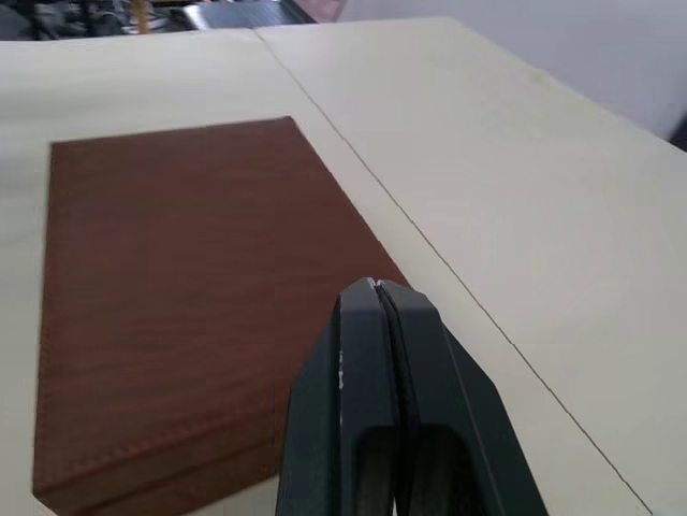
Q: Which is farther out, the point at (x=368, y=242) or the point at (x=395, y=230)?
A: The point at (x=395, y=230) is further.
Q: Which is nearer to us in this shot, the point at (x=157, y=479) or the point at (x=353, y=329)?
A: The point at (x=353, y=329) is closest.
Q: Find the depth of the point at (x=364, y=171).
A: 413mm from the camera.
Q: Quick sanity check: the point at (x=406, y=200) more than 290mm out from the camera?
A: yes
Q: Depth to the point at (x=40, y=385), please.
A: Somewhere near 156mm.
